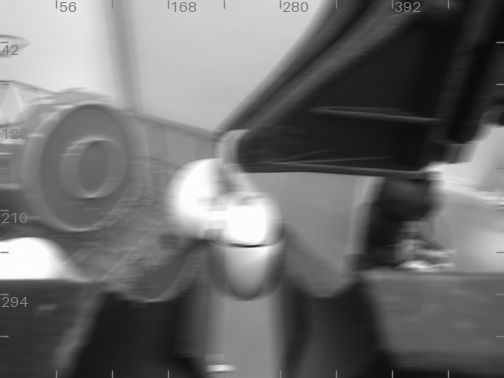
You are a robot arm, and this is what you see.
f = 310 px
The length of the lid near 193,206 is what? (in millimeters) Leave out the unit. 28
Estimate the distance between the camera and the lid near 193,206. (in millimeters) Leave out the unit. 102
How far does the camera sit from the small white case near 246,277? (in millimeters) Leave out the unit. 110
